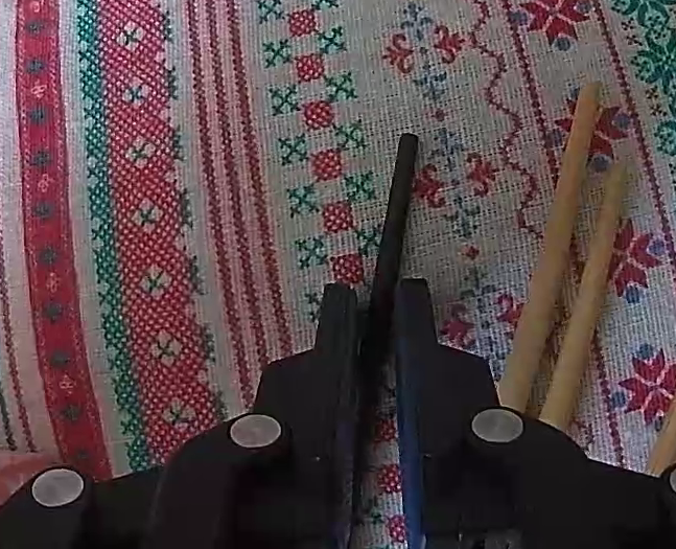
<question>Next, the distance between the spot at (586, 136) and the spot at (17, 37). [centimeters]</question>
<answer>14.3 centimeters</answer>
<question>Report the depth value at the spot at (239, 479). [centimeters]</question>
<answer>8.0 centimeters</answer>
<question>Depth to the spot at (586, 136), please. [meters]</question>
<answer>0.127 meters</answer>
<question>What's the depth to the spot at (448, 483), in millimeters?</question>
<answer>81 millimeters</answer>
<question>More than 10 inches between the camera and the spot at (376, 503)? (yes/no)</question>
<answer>no</answer>
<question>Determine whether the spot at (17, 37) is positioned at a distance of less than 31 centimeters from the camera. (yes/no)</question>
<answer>yes</answer>
